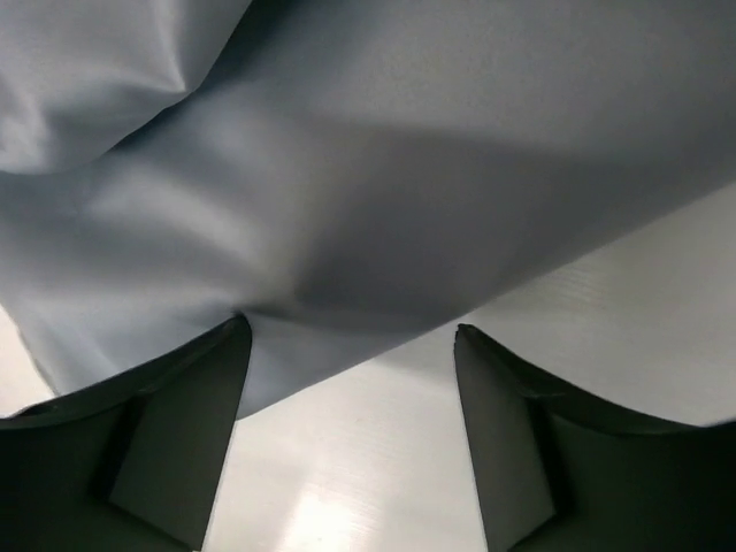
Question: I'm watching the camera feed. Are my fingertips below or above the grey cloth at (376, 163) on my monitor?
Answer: below

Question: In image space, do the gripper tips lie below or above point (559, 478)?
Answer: above

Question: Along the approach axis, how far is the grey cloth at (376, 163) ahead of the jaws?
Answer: 3.0 cm

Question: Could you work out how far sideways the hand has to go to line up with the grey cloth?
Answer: right by 0.8 cm

